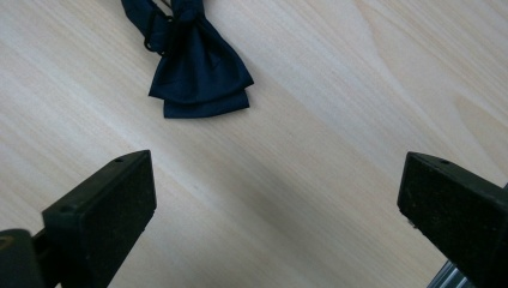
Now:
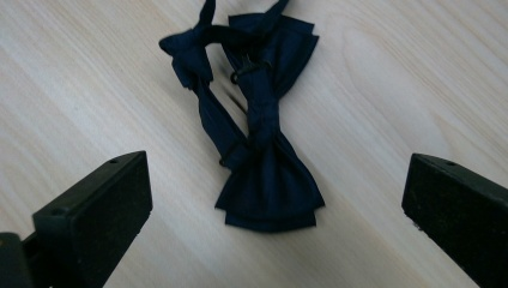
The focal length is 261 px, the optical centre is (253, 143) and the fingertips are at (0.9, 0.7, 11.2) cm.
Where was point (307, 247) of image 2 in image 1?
[245, 131]
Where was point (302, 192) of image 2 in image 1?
[230, 71]
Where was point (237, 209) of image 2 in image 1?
[171, 96]
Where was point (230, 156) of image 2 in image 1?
[153, 34]
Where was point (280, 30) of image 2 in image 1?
out of view
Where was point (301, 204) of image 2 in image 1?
[231, 85]
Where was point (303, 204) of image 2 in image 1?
[233, 85]
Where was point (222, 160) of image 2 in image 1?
[146, 41]
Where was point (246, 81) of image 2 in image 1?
out of view
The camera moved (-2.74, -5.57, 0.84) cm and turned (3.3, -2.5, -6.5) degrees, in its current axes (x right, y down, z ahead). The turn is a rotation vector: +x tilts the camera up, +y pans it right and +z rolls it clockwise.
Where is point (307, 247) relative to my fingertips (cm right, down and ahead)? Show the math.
Match in image 1: (245, 131)
Lens distortion: small
Corrected for the turn = (245, 131) rotated by (-3.3, 2.5, 6.5) degrees = (257, 146)
Disparity in y = 146 − 247 = -101 px
Pixels from centre = 146 − 143 = 3 px
Depth = (focal length × move down − pixels from centre × move ahead) ÷ disparity = (261 × (-5.57) − 3 × 0.84) ÷ (-101) = (-1453.77 − 2.52) ÷ (-101) = -1456.29 ÷ (-101) = 14.4 cm
Right of the camera = (x − centre x) × depth ÷ focal length = (307 − 253) × 14.4 ÷ 261 = 3.0 cm
Down from the camera = (y − centre y) × depth ÷ focal length = (247 − 143) × 14.4 ÷ 261 = 5.7 cm
From the fingertips = (right, down, depth) − fingertips = (3.0, 5.7, 14.4) − (0.9, 0.7, 11.2) = (2.1, 5.0, 3.2) cm
Between the fingers? no
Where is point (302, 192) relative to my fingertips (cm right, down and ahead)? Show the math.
Match in image 1: (230, 71)
Lens distortion: small
Corrected for the turn = (230, 71) rotated by (-3.3, 2.5, 6.5) degrees = (249, 86)
Disparity in y = 86 − 192 = -106 px
Pixels from centre = 86 − 143 = -57 px
Depth = (focal length × move down − pixels from centre × move ahead) ÷ disparity = (261 × (-5.57) − (-57) × 0.84) ÷ (-106) = (-1453.77 − (-47.88)) ÷ (-106) = -1405.89 ÷ (-106) = 13.3 cm
Right of the camera = (x − centre x) × depth ÷ focal length = (302 − 253) × 13.3 ÷ 261 = 2.5 cm
Down from the camera = (y − centre y) × depth ÷ focal length = (192 − 143) × 13.3 ÷ 261 = 2.5 cm
From the fingertips = (right, down, depth) − fingertips = (2.5, 2.5, 13.3) − (0.9, 0.7, 11.2) = (1.6, 1.8, 2.1) cm
Between the fingers? no
